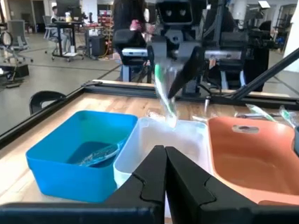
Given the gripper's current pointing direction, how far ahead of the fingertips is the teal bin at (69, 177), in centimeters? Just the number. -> 16.5
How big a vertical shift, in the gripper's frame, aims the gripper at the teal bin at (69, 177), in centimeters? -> 11.8 down
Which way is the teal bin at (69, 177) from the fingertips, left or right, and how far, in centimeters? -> 11.2 to the left
